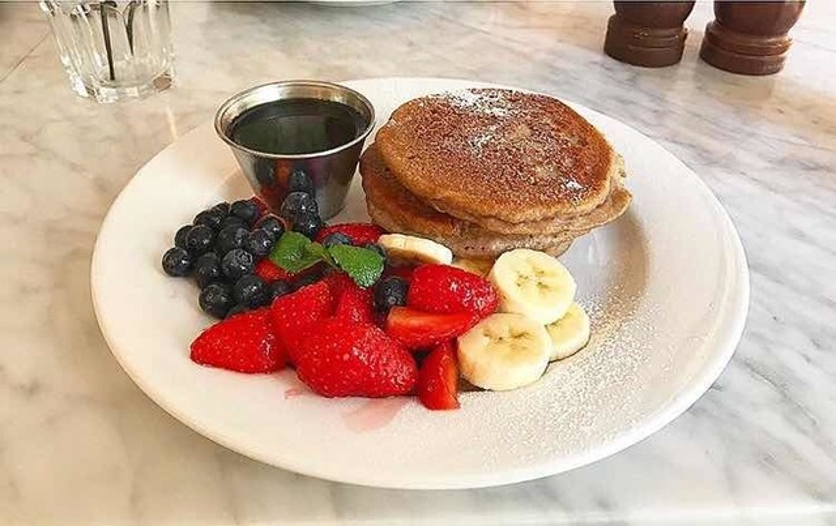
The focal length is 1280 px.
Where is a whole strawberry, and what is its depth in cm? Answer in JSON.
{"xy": [354, 362], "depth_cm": 48.2}
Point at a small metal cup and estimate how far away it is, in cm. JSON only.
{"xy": [312, 163], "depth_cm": 60.3}
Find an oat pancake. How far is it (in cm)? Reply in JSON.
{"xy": [499, 157], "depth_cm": 59.1}
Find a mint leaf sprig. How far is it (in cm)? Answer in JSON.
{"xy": [332, 256], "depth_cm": 53.2}
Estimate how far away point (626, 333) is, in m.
0.530
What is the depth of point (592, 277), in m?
0.591
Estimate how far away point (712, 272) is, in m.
0.552
